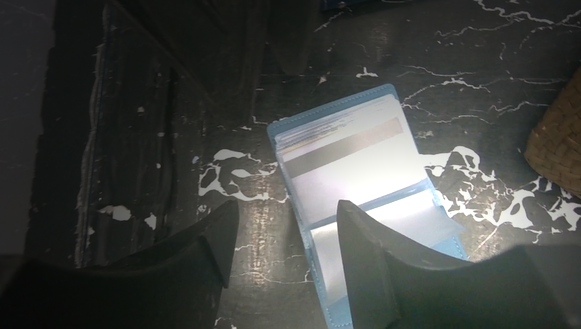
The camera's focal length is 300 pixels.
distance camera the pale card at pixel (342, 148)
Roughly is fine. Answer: 210 millimetres
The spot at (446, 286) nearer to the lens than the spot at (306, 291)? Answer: yes
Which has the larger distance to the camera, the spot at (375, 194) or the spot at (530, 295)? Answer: the spot at (375, 194)
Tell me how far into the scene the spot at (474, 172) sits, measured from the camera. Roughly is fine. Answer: 218 millimetres
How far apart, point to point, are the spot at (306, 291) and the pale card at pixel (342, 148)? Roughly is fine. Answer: 112 millimetres
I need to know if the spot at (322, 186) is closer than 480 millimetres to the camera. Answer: yes
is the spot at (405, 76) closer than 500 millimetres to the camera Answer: yes
